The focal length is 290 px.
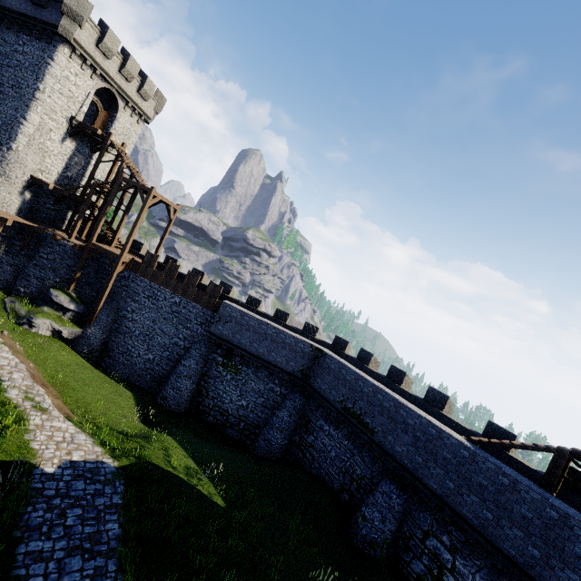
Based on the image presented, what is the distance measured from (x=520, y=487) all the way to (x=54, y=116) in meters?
37.3

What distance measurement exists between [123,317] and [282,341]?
1338cm

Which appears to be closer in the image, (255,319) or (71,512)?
(71,512)

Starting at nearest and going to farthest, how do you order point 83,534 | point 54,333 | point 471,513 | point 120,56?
1. point 83,534
2. point 471,513
3. point 54,333
4. point 120,56

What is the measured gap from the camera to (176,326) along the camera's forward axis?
75.8ft

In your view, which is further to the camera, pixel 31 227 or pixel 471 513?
pixel 31 227

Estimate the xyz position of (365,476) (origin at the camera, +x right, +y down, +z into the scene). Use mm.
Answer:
(4111, 10190, 15945)

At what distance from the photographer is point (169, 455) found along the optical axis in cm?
1430

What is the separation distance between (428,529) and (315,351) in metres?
11.0

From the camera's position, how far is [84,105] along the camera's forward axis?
82.2 ft

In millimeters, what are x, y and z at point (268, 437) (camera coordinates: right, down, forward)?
(-1530, 10086, 19984)

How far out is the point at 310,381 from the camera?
20.5 m

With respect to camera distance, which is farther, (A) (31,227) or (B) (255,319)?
(A) (31,227)

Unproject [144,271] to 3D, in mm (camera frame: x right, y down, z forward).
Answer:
(-11889, -1518, 23703)

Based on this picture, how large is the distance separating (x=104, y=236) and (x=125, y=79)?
1476 cm

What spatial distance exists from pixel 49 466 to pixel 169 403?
10.7 meters

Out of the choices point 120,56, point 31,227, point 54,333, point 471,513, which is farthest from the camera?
point 120,56

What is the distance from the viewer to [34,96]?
72.2 feet

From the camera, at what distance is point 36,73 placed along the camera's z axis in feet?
72.3

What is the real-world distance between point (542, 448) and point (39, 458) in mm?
19213

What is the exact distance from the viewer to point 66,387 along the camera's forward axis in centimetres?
1677

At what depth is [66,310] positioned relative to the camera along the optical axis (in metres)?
22.8

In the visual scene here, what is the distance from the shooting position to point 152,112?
103 feet
